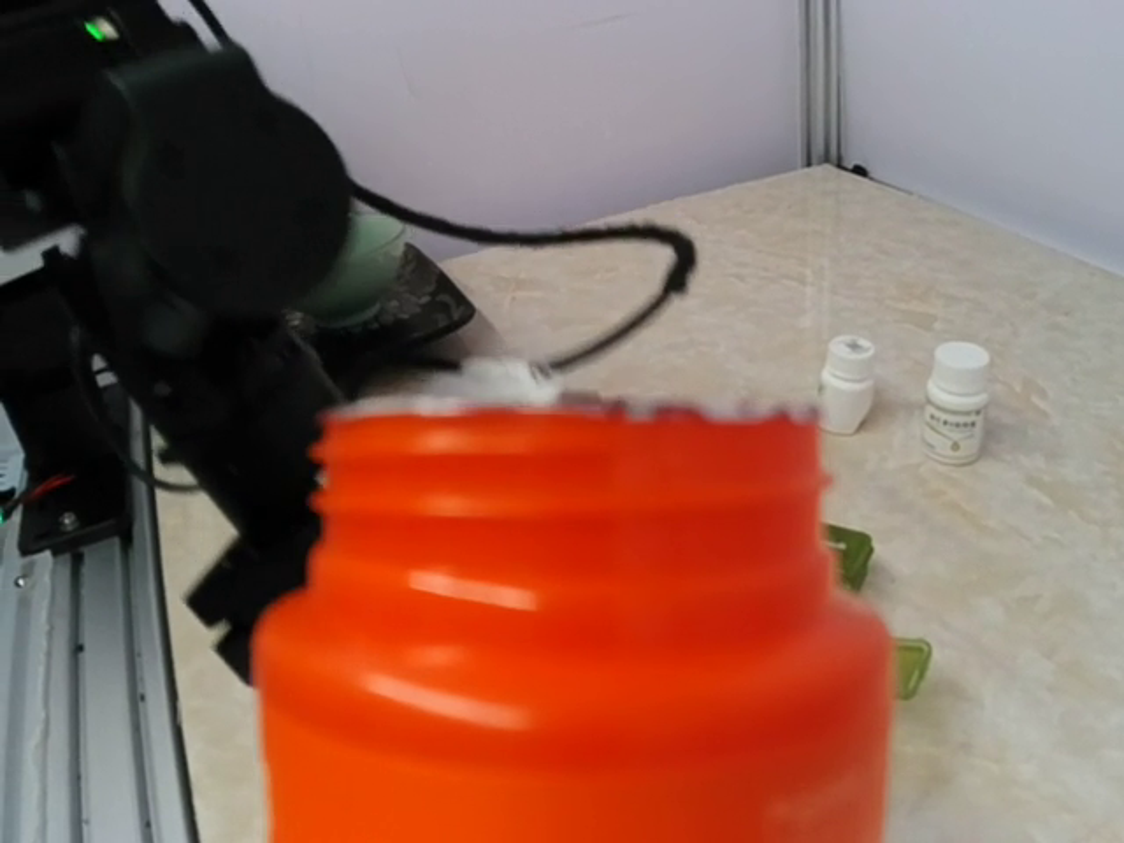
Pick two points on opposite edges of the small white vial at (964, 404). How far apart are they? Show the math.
True size ≈ 3.0 cm
Edge pixels: (927, 399), (985, 407)
Apparent size = sqrt((985 - 927)^2 + (407 - 399)^2) = 59 px
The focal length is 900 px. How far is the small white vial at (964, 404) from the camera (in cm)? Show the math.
Distance from the camera = focal length * true size / apparent size = 900 * 3.0 / 59 = 45.8 cm
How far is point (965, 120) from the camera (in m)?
0.772
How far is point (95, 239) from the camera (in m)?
0.223
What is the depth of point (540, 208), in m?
0.864
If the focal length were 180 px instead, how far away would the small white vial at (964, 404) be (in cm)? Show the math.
Distance from the camera = focal length * true size / apparent size = 180 * 3.0 / 59 = 9.2 cm
